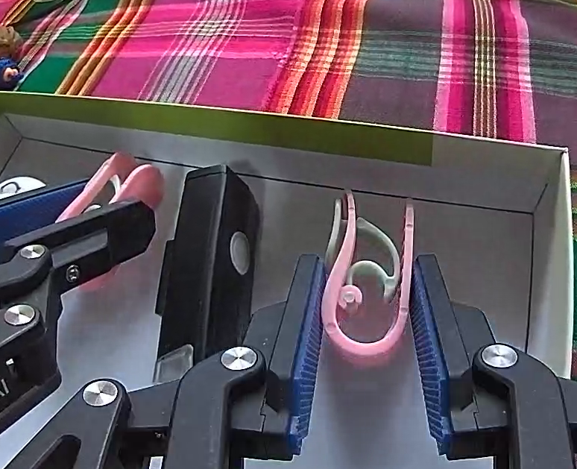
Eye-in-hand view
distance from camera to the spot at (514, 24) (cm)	17.3
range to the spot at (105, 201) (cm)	15.2
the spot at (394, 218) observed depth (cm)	14.4
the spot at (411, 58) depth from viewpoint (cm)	17.7
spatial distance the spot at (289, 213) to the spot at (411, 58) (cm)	8.6
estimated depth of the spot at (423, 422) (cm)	11.6
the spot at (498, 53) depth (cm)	16.8
